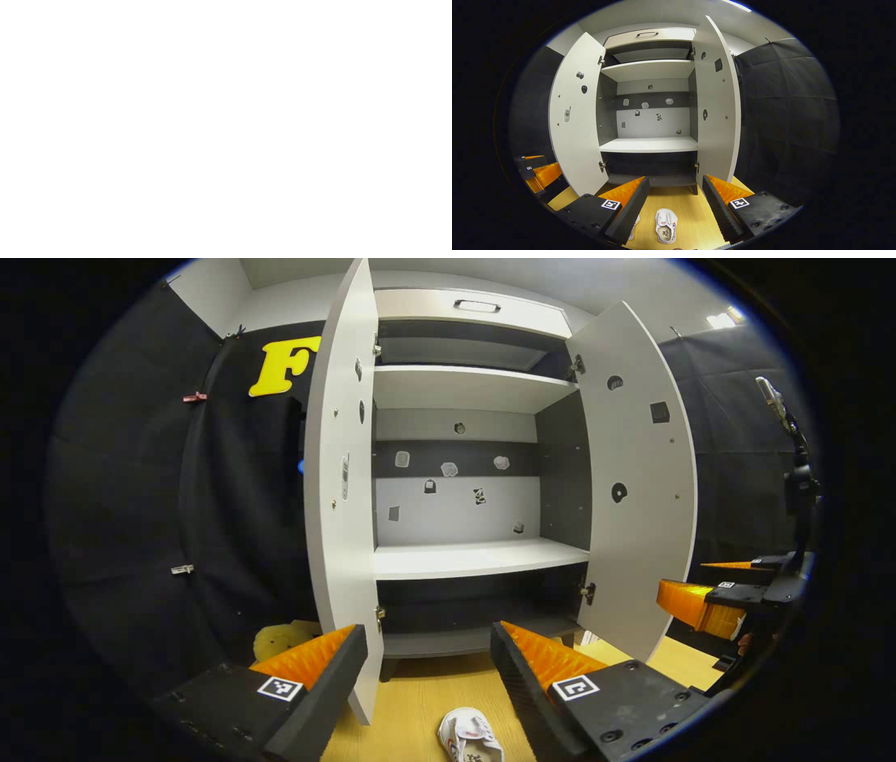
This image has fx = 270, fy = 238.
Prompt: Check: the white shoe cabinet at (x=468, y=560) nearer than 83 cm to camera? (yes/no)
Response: yes

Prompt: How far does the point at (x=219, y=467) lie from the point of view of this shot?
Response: 61.9 cm

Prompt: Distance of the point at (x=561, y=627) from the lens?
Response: 49.7 cm

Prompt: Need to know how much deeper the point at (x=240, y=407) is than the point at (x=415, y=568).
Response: 17.2 cm

